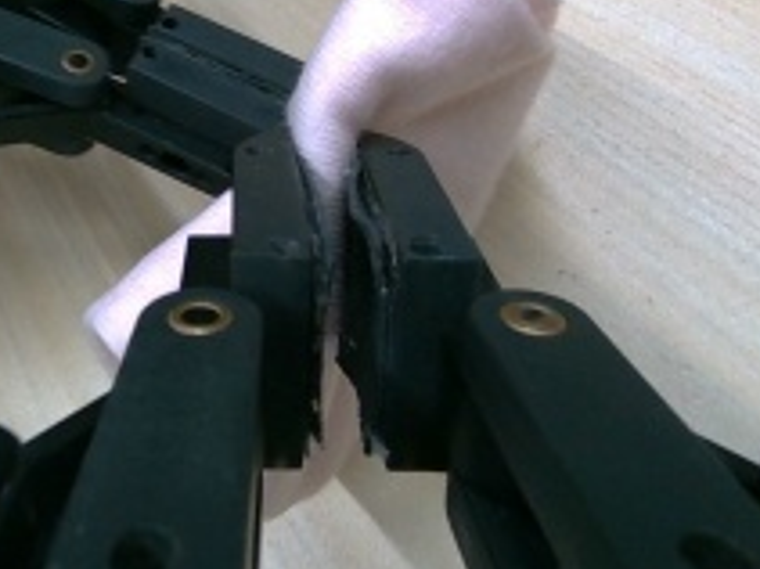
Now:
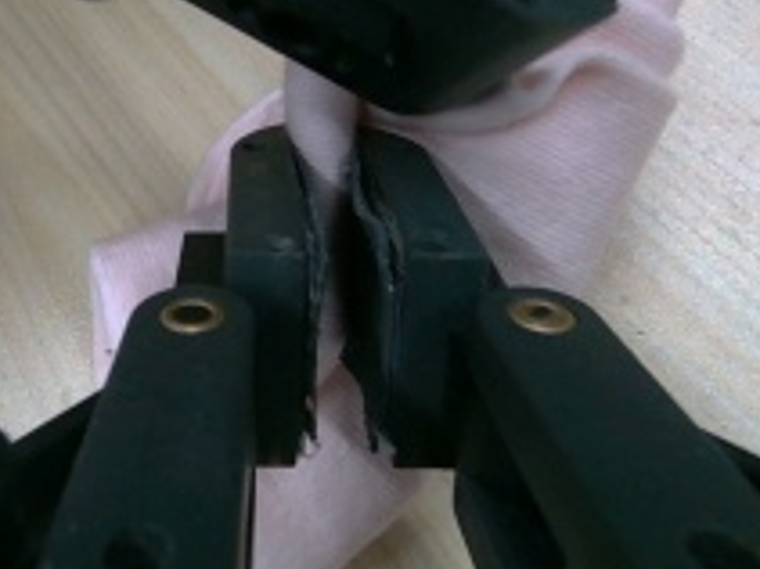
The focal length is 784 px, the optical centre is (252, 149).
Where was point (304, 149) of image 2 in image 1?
moved
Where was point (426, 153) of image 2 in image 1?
moved
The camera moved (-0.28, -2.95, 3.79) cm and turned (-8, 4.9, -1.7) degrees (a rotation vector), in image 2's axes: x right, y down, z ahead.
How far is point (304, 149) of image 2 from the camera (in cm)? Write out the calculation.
Match in image 1: it moved, so can't triangulate
Depth ≈ 10.0 cm
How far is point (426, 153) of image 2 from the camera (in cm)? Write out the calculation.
Match in image 1: it moved, so can't triangulate
Depth ≈ 9.7 cm
